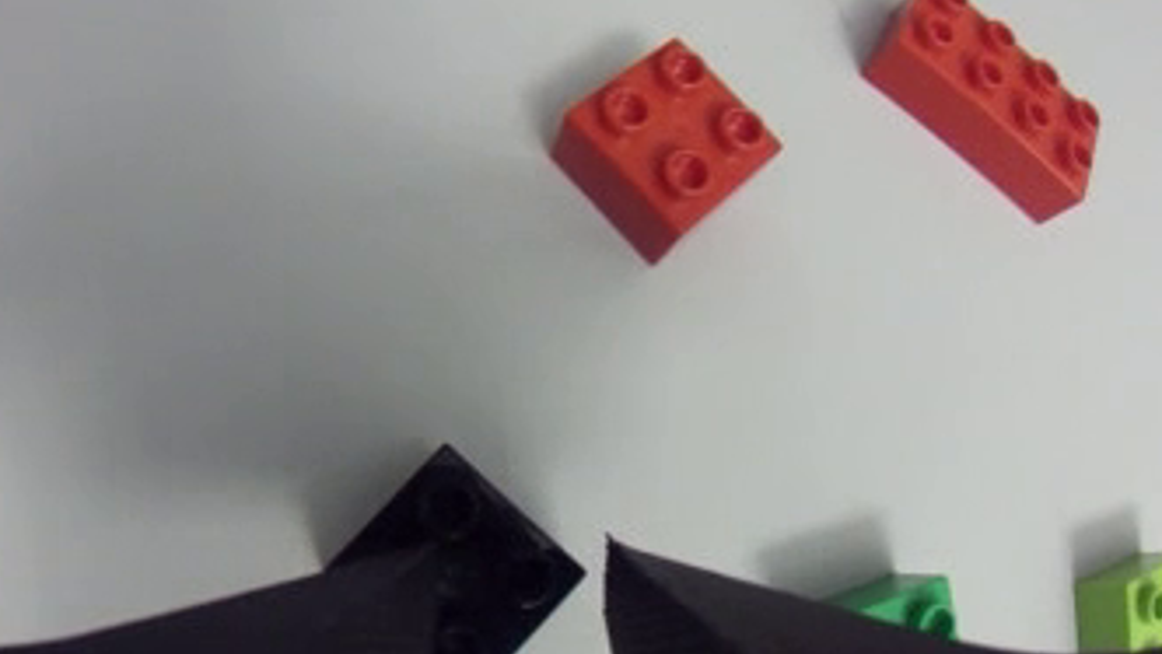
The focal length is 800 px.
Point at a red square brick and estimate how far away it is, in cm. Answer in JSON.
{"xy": [670, 145], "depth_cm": 14.3}
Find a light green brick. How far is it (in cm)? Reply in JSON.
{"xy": [1142, 599], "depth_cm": 13.9}
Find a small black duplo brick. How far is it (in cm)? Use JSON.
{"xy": [467, 564], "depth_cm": 12.3}
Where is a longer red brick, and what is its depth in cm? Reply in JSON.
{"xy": [985, 92], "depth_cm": 16.0}
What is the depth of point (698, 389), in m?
0.154
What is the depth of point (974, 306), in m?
0.169
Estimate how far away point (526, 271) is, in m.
0.154
